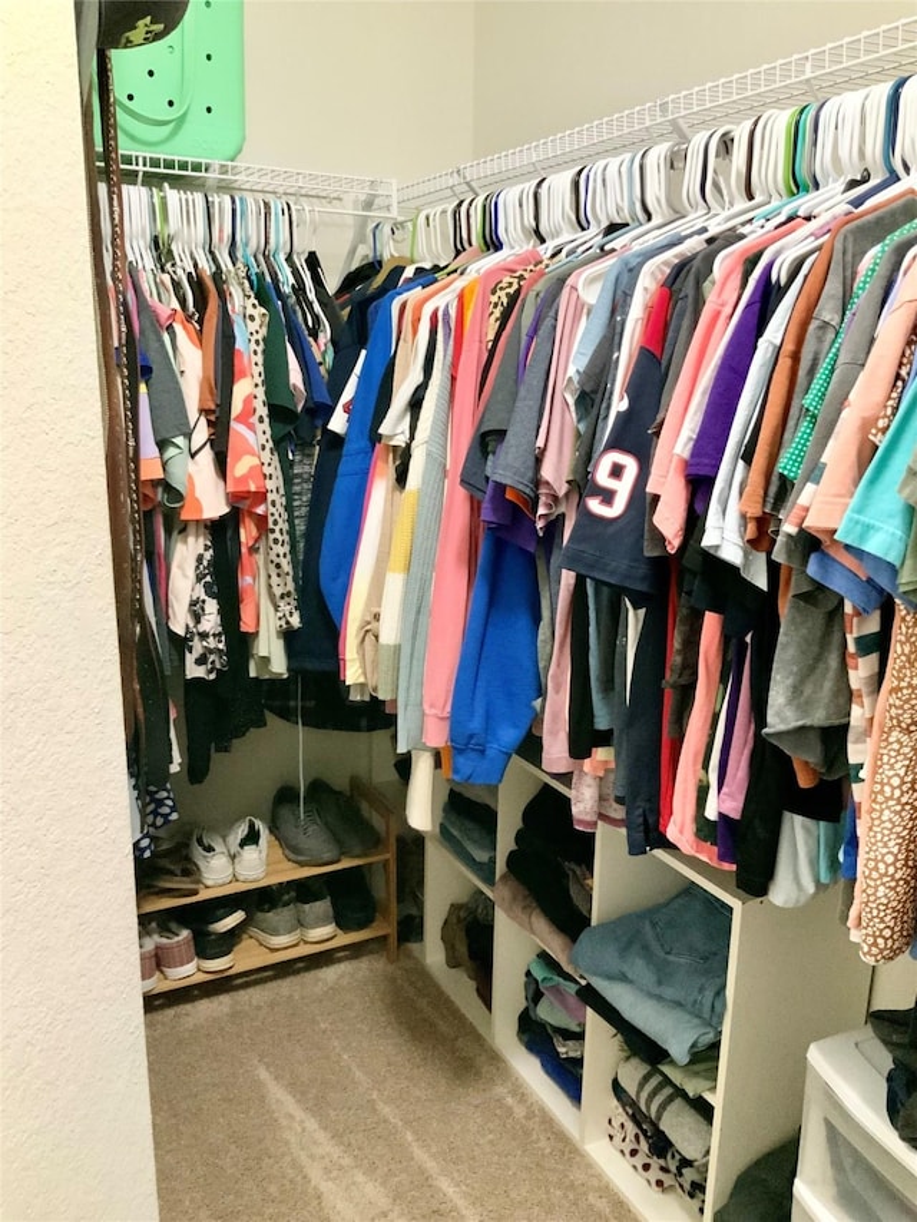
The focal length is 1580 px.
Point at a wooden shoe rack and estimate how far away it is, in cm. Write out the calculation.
Position in the image: (287, 871)
Edges: (146, 994), (393, 845)
Apparent size = √((393 - 146)² + (994 - 845)²) = 288 px
Actual size ≈ 73.6 cm
Depth = focal length × actual size / apparent size = 1580 × 73.6 / 288 = 403.8 cm
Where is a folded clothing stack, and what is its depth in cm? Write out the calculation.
Position in the image: (664, 972)
Edges: (649, 908), (684, 1063)
Apparent size = √((684 - 649)² + (1063 - 908)²) = 159 px
Actual size ≈ 32.5 cm
Depth = focal length × actual size / apparent size = 1580 × 32.5 / 159 = 323.0 cm
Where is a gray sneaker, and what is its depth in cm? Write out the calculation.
Position in the image: (301, 830)
Edges: (277, 791), (327, 864)
Apparent size = √((327 - 277)² + (864 - 791)²) = 88 px
Actual size ≈ 22.5 cm
Depth = focal length × actual size / apparent size = 1580 × 22.5 / 88 = 404.0 cm
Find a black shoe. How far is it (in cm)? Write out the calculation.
Position in the image: (343, 820)
Edges: (310, 781), (371, 851)
Apparent size = √((371 - 310)² + (851 - 781)²) = 93 px
Actual size ≈ 24.3 cm
Depth = focal length × actual size / apparent size = 1580 × 24.3 / 93 = 412.8 cm
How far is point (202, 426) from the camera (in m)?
3.35
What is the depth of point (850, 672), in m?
2.51
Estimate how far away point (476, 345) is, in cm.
303.4
